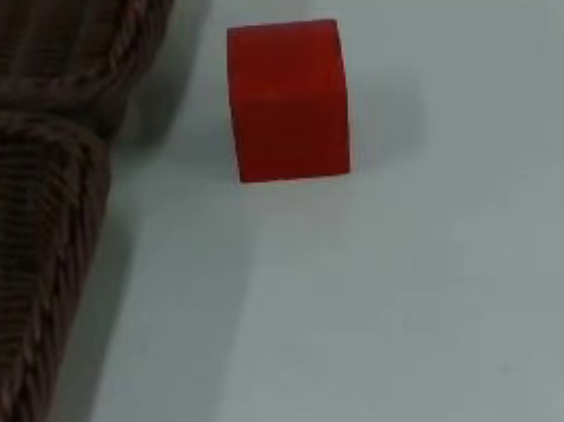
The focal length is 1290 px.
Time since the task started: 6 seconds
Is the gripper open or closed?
I can't tell, because no gripper is visible in the photo.
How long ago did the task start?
The task started 6 seconds ago.
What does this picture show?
A red cube sits on a pale, plain surface next to dark brown woven baskets at the left edge.
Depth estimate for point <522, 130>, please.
592 millimeters
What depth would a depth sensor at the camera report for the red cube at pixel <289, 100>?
548 millimeters
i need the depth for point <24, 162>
517 millimeters
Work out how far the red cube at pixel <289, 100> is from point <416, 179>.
69 millimeters
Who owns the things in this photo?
The photo doesn't show who owns them, so I can't tell.
